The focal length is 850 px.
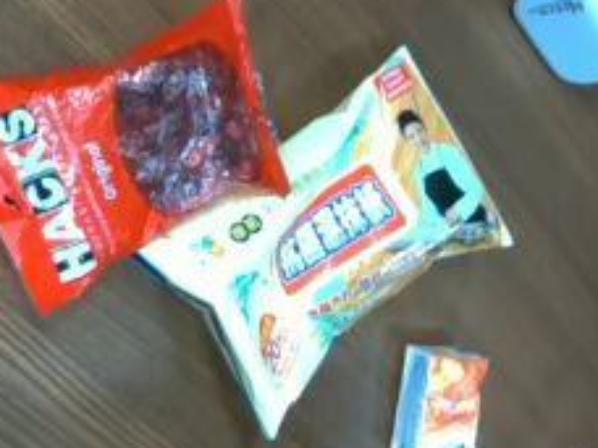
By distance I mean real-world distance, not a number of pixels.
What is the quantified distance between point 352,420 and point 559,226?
21.8 centimetres

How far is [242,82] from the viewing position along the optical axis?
438 millimetres

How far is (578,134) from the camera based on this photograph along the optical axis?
66.0 cm

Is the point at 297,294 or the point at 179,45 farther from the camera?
the point at 297,294

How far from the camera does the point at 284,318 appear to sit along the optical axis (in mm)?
481

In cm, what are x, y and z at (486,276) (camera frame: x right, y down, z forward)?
(12.4, 3.5, 61.7)

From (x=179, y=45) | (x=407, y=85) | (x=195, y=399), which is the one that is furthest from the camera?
(x=407, y=85)

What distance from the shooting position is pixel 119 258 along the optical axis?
417mm

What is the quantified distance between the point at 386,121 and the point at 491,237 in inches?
3.78

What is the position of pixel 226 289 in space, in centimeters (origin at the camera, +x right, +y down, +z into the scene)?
(-3.8, 3.4, 44.5)

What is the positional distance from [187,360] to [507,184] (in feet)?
0.878

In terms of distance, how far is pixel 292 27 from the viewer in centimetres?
49.8

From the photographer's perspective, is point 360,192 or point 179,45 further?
point 360,192

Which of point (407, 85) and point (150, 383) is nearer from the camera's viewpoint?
point (150, 383)

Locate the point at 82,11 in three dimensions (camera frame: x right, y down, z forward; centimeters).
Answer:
(-10.9, -10.8, 41.8)

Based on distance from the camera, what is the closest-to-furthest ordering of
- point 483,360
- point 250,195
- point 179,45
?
point 179,45
point 250,195
point 483,360

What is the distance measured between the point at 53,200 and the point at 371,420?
274 mm

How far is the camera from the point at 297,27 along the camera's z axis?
0.499 metres

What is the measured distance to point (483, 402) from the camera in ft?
2.066

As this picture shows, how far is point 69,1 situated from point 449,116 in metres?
0.272

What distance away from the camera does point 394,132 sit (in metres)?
0.512

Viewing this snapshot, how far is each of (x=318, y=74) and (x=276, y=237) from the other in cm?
10.8

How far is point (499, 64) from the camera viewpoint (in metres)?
0.602
